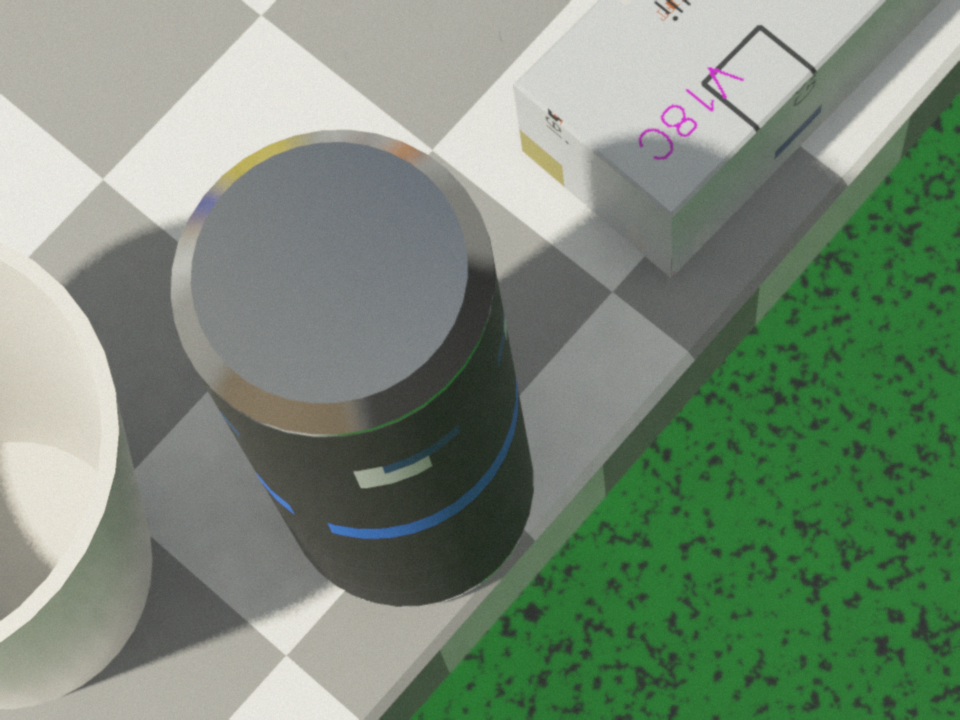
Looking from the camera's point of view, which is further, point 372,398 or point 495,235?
point 495,235

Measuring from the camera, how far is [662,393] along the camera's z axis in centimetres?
51.7

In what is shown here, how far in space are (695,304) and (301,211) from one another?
0.501 feet

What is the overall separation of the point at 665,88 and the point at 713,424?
80.5cm

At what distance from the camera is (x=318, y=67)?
1.792ft

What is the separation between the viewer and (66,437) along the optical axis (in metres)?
0.508

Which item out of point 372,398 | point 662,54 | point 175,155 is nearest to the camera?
point 372,398

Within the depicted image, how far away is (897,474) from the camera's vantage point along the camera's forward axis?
1277 mm

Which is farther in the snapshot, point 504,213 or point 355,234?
point 504,213

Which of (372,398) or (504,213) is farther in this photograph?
(504,213)

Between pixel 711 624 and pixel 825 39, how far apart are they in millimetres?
788

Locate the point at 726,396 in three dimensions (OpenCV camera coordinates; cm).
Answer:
(13.3, 2.0, 129.7)

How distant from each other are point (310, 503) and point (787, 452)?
879mm

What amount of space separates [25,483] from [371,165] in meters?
0.159

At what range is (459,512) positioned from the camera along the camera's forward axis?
17.56 inches

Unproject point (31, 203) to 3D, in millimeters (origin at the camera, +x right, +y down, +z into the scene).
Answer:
(-101, -35, 540)

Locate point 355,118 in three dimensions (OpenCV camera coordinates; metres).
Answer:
(-0.028, -0.055, 0.541)

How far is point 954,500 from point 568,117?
2.678 ft

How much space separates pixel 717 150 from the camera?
1.617 feet

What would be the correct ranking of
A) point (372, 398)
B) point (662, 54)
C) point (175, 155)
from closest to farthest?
point (372, 398) → point (662, 54) → point (175, 155)

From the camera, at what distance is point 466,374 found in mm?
388

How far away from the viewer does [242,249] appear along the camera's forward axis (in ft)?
1.274

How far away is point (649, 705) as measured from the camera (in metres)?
1.247
